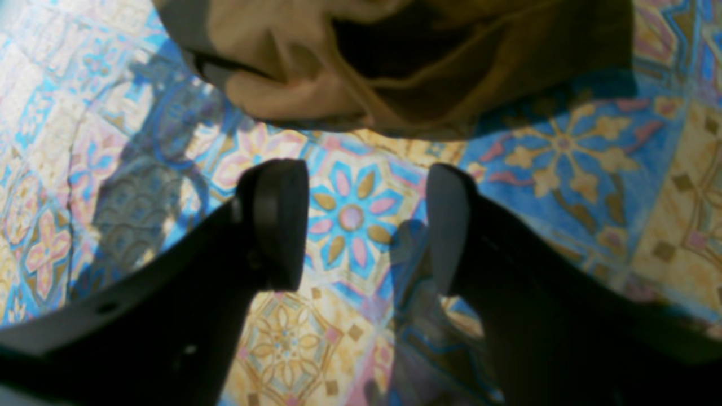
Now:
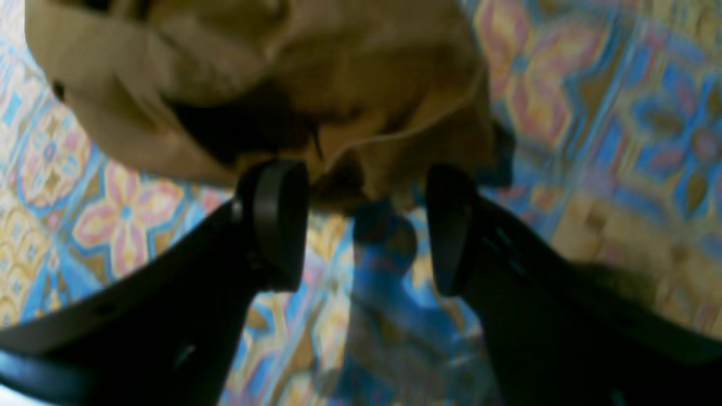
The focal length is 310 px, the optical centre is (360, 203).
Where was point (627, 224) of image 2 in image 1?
out of view
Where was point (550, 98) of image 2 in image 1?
[659, 21]
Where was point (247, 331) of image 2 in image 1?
[377, 247]
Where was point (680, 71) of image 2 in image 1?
out of view
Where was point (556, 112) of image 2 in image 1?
[667, 32]
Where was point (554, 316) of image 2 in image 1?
on the gripper
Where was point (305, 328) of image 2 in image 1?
[432, 241]
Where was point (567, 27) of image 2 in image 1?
out of view
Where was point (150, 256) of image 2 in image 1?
hidden
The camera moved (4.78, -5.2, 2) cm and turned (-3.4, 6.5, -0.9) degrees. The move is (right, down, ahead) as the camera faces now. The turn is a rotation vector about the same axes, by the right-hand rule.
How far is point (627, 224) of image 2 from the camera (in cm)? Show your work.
In image 1: out of view, so can't triangulate
Depth by eye: about 13.6 cm
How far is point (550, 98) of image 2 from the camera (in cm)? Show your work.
In image 1: (659, 21)
Lens distortion: small
Without the rotation = (659, 21) rotated by (3.4, -6.5, 0.9) degrees = (609, 19)
Parallax in y = 19 - 98 = -79 px
Pixels from centre = 19 - 203 = -184 px
Depth = (focal length * move down - pixels from centre * move ahead) / parallax = (310 * (-5.2) - (-184) * 2) / (-79) = (-1612 - (-368)) / (-79) = -1244 / (-79) = 15.7 cm
